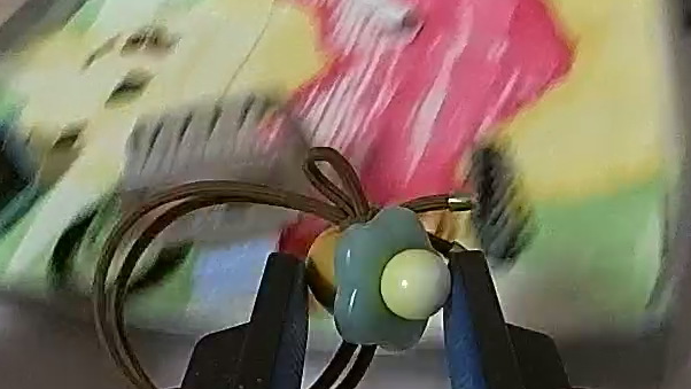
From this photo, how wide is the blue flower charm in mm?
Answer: 20 millimetres
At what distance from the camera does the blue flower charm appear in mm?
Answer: 117 millimetres
